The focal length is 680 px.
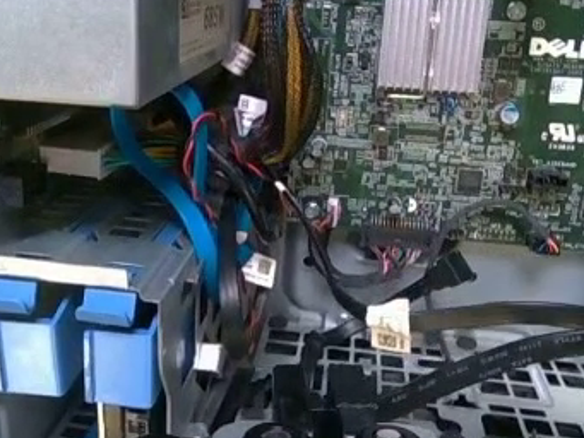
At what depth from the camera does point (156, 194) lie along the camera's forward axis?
27.4cm

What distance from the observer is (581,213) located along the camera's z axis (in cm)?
31.5

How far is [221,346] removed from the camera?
0.273 m

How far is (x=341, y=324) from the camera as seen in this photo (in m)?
0.338

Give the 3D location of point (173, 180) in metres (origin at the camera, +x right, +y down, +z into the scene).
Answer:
(-0.043, -0.014, 0.245)

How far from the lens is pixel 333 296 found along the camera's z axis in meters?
0.353

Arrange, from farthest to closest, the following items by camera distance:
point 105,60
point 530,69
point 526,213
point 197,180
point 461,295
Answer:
point 461,295 → point 526,213 → point 530,69 → point 197,180 → point 105,60

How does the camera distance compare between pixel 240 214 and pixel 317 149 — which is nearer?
pixel 240 214

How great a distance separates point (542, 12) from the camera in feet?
0.937

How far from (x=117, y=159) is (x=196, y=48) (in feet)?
0.176

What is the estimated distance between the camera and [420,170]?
1.033ft

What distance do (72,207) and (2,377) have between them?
6.6 centimetres

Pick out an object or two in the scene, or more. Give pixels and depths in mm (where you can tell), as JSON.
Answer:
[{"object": "white-tagged plug", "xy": [386, 324], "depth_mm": 227}, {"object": "flat black wire", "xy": [519, 337]}]

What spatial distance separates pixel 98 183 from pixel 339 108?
0.113 metres

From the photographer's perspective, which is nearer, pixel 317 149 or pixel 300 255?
pixel 317 149

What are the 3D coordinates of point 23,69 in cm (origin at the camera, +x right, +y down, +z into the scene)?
(-6.9, -3.9, 17.0)

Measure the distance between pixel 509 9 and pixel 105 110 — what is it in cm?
17.3

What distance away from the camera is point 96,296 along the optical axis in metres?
0.201
